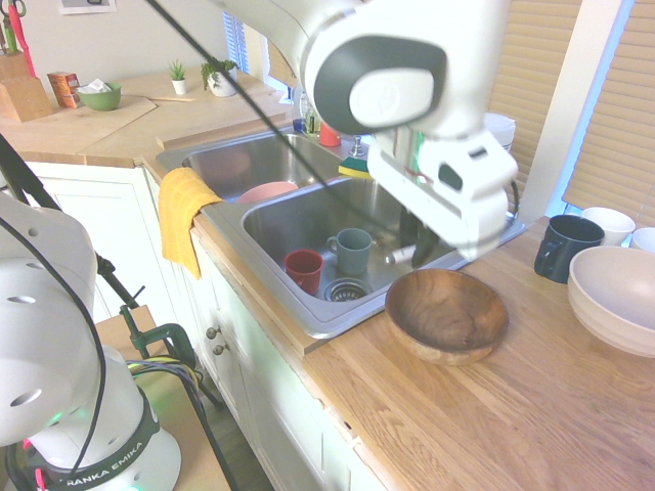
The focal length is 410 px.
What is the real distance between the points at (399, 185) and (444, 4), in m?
0.21
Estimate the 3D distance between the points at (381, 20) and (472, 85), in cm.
9.6
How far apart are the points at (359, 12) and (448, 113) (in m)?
0.11
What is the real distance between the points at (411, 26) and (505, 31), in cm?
8.2
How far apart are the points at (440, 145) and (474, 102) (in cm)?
4.6
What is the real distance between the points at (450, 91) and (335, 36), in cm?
10.9
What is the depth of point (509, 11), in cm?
32.0
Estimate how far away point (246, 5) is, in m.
0.36
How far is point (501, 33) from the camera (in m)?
0.32
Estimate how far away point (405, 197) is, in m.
0.48
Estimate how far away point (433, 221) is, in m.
0.45
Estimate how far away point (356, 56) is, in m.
0.30
